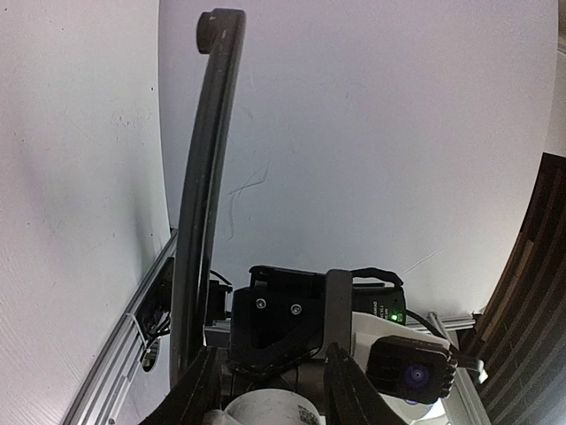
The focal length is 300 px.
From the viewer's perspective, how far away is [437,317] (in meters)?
0.792

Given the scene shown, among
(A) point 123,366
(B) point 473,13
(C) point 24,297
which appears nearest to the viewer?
(C) point 24,297

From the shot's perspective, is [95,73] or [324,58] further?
[324,58]

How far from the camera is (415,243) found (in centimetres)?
70.1

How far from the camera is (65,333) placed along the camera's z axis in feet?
0.930

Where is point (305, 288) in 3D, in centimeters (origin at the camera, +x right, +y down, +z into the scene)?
(1.9, 5.2, 18.8)

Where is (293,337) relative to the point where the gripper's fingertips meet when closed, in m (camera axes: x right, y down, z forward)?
(0.009, 0.016, 0.052)

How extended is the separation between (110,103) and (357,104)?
457 millimetres

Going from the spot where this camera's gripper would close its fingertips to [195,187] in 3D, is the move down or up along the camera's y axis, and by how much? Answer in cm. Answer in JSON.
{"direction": "up", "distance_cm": 6.0}

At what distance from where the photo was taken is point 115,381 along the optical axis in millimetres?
365

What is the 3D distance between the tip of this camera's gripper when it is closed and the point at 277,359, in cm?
4.5

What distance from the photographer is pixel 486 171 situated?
24.15 inches

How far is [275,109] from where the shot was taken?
588 millimetres

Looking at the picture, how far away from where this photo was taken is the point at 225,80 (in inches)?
5.05

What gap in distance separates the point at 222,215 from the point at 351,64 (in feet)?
1.426

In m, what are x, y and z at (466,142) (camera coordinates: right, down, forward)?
(0.441, -0.148, 0.590)

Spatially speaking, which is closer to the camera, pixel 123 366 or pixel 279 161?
pixel 123 366

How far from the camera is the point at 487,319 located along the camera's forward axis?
6.485 ft

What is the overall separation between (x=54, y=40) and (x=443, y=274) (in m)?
0.950

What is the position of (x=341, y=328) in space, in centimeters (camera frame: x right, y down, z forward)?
(3.5, 6.4, 14.8)

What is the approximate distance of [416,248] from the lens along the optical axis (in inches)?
27.77

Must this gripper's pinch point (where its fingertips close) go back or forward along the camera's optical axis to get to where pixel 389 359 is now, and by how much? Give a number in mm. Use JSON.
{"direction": "forward", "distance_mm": 57}

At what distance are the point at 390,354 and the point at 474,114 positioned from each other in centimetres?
63.7

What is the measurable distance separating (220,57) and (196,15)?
0.505 metres

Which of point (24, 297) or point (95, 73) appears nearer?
point (24, 297)

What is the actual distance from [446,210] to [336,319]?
641 millimetres

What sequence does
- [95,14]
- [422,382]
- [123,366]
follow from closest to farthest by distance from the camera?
1. [422,382]
2. [95,14]
3. [123,366]
